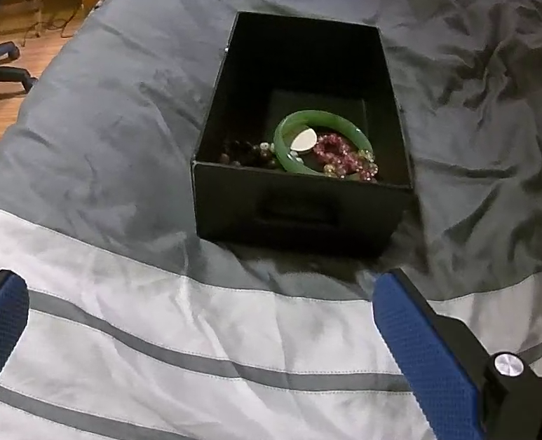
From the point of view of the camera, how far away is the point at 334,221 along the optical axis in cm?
24.4

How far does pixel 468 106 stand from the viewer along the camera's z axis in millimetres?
366

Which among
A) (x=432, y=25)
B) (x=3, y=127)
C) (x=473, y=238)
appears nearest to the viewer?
(x=473, y=238)

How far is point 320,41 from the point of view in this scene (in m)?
0.332

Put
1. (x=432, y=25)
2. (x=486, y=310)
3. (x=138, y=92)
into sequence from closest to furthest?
1. (x=486, y=310)
2. (x=138, y=92)
3. (x=432, y=25)

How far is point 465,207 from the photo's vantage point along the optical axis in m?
0.276

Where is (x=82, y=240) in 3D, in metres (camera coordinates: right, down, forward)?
(-0.101, 0.013, 0.220)

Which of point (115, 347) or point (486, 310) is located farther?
point (486, 310)

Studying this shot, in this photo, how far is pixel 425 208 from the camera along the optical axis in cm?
28.4

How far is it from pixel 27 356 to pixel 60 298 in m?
0.035

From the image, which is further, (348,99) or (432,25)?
(432,25)

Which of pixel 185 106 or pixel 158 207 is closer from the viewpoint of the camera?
pixel 158 207

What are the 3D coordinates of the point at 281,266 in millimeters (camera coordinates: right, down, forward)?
(6, 27, 251)

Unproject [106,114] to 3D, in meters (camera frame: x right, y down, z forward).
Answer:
(-0.114, -0.072, 0.279)

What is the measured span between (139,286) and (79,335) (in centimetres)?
4.4

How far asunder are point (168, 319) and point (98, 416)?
6.3 centimetres

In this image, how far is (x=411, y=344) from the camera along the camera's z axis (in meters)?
0.097

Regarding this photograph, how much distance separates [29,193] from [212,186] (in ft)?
0.358

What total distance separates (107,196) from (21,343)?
0.103 metres

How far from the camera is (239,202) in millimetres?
237

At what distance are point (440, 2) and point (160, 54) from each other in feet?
1.060

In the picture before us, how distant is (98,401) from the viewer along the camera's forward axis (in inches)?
6.92

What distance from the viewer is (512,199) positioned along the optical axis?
0.268 metres
